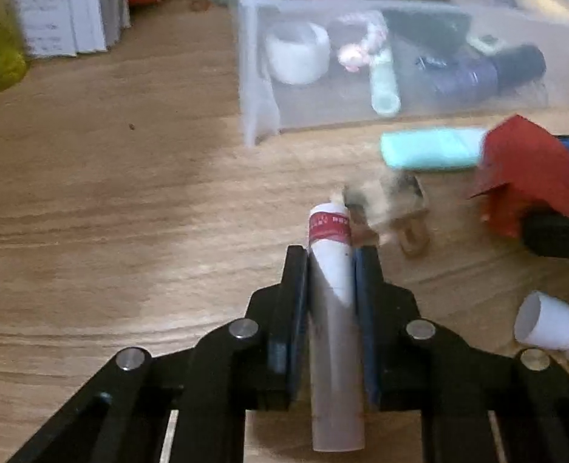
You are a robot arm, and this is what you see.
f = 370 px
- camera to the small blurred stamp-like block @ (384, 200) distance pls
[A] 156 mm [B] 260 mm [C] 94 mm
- A
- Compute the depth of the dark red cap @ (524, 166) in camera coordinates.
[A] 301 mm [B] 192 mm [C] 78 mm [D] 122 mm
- D
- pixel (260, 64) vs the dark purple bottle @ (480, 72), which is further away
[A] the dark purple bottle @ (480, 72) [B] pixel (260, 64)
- A
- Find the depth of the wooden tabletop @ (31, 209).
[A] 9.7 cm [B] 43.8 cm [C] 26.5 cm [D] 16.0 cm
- D
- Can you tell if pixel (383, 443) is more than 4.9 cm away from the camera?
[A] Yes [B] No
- A
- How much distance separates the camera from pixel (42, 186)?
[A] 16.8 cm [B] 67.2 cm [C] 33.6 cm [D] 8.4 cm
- A
